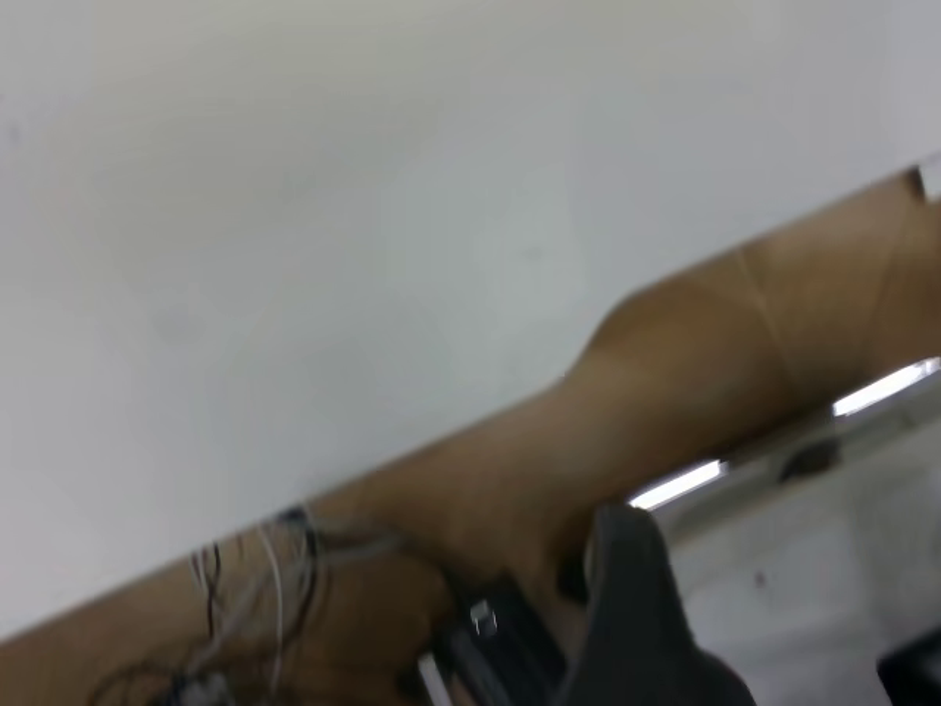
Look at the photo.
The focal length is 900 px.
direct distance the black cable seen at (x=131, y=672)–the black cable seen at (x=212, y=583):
16.7 centimeters.
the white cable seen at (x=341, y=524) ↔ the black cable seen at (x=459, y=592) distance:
20.2 centimeters.
